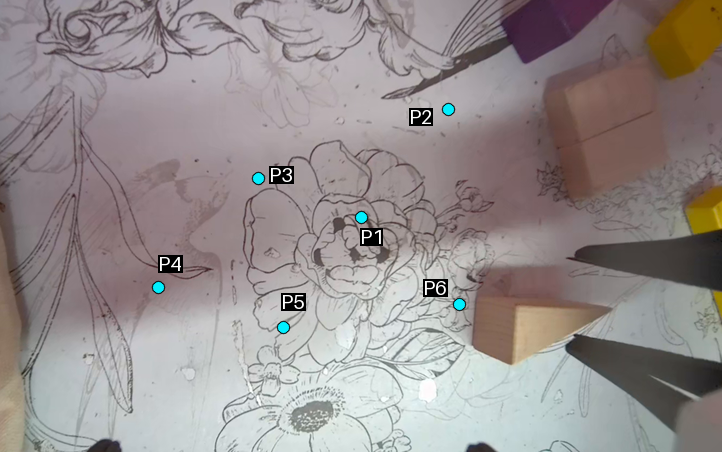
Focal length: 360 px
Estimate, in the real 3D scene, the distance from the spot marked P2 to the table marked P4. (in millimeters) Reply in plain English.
Taking depth into account, the spot marked P2 and the table marked P4 are 172 millimeters apart.

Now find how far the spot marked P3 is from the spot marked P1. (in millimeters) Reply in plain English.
The estimated distance from the spot marked P3 to the spot marked P1 is 56 millimeters.

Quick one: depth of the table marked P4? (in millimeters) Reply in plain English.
The camera depth at the table marked P4 is 153 millimeters.

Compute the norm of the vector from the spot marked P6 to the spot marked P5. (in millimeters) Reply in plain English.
The spot marked P5 lies at a distance from the spot marked P6 of about 99 millimeters.

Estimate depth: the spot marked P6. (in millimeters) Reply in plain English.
The camera sees the spot marked P6 at a depth of 213 millimeters.

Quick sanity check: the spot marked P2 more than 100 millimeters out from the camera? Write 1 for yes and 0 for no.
1

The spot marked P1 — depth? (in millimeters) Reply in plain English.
As far as I can tell, the spot marked P1 is 193 millimeters from the camera.

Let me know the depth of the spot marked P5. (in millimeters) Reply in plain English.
The z-distance from the camera to the spot marked P5 is 175 millimeters.

